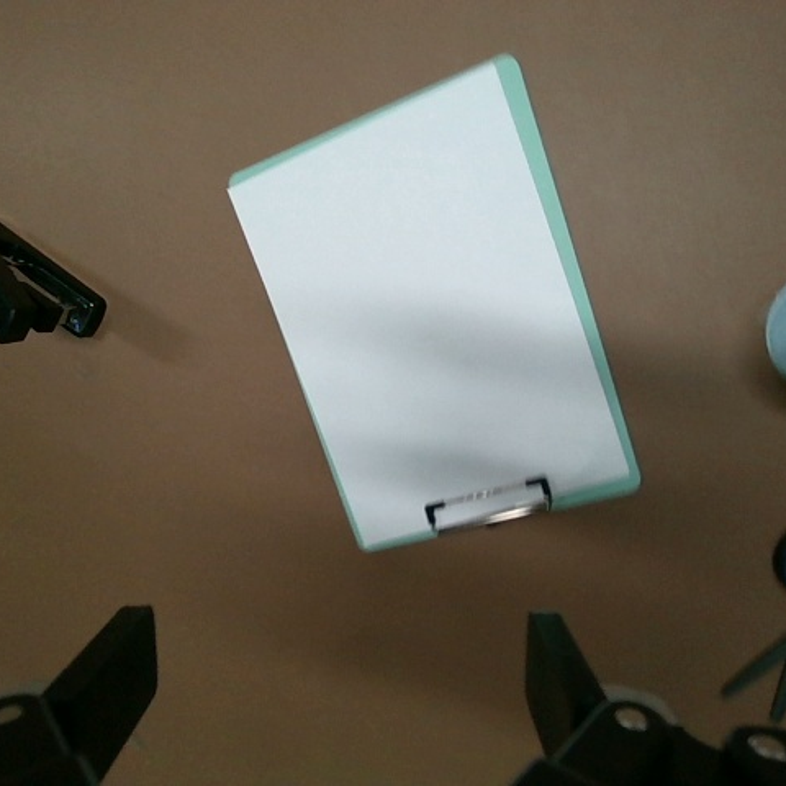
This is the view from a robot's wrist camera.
[request] Robot: what's my move to the white notepad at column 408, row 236 in my own frame, on all axes in meters?
[reply] Right: 0.028m, up: 0.139m, forward: 0.306m.
